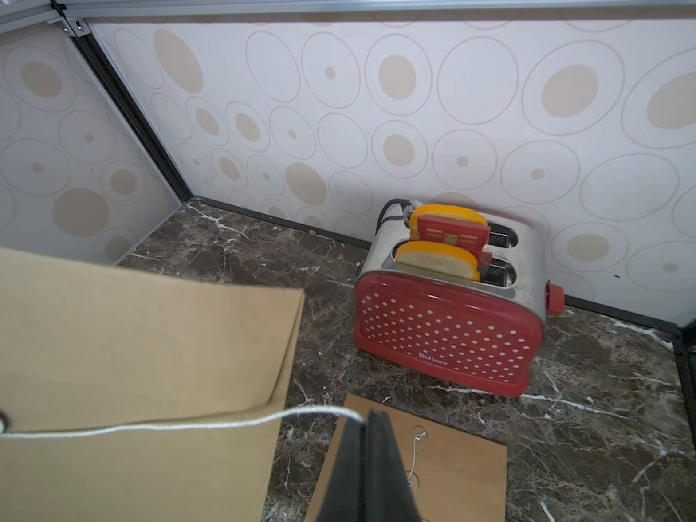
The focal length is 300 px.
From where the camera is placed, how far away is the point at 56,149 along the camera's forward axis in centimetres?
65.7

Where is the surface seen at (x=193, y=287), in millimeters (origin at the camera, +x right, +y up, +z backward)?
(-50, -8, -100)

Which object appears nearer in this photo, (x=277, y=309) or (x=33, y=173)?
(x=277, y=309)

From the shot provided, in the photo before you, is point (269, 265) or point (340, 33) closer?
point (340, 33)

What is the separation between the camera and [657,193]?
0.371m

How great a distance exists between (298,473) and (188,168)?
0.755 m

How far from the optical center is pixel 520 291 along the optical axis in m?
0.332

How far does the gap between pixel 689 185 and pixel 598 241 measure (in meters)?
0.124

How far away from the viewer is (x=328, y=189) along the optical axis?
66.3 centimetres

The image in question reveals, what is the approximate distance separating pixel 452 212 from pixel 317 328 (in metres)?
0.323

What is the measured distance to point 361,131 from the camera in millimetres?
525

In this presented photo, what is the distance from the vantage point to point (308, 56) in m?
0.474

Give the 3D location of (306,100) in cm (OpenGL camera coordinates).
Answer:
(-7.2, 26.4, -53.2)

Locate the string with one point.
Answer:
(149,427)

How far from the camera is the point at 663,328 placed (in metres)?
0.476

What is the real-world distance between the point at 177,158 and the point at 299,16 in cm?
55.8

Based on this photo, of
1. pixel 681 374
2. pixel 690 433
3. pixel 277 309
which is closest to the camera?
pixel 277 309

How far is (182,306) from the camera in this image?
102 mm
